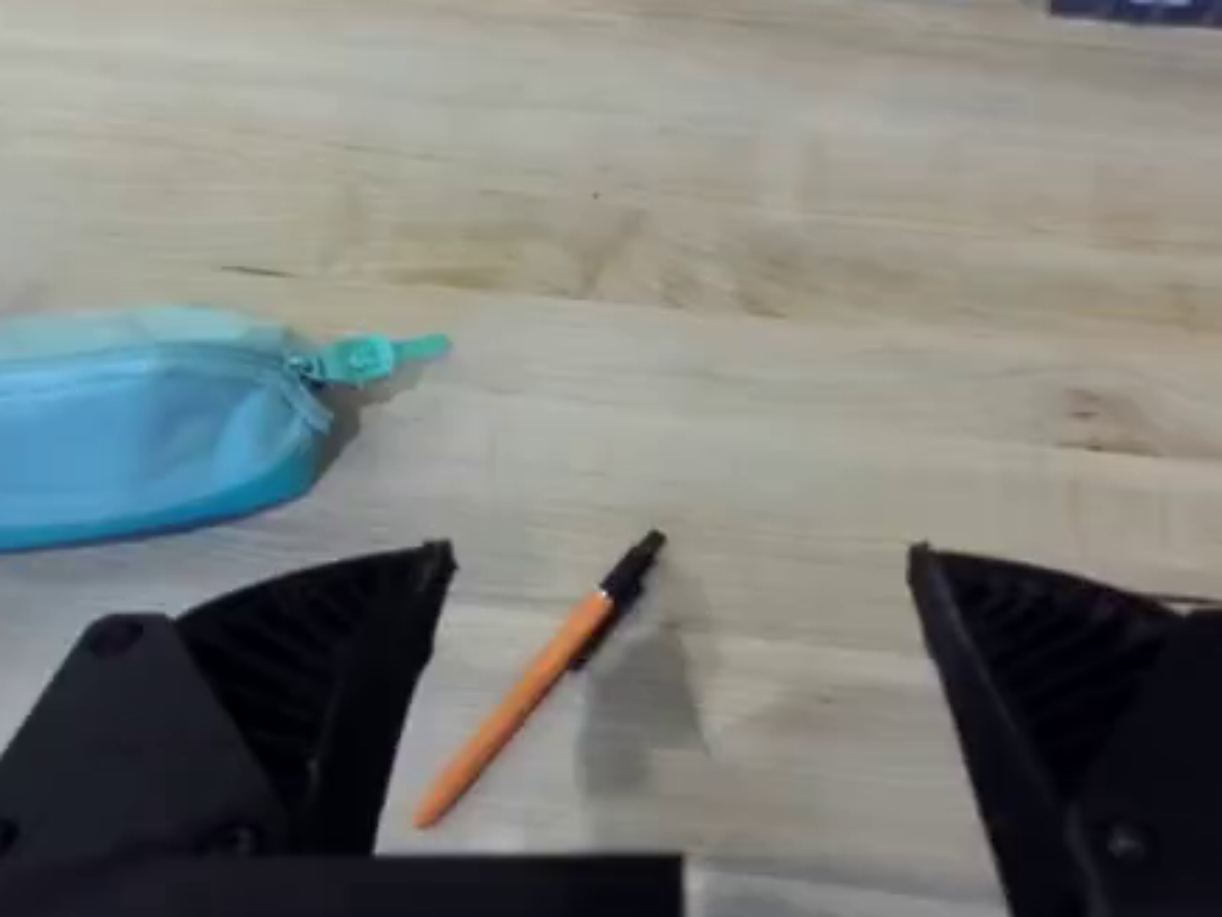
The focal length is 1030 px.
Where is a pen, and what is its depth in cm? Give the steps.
Position in the image: (618, 587)
Endpoints: (414, 820), (663, 535)
Apparent size = √((663 - 414)² + (820 - 535)²) = 378 px
Real size ≈ 14.6 cm
Depth = focal length · real size / apparent size = 1030 · 14.6 / 378 = 39.8 cm
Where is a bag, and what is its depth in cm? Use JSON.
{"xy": [46, 430], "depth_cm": 36.2}
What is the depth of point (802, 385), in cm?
43.3
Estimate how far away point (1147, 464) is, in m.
0.418
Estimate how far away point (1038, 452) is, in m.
0.421
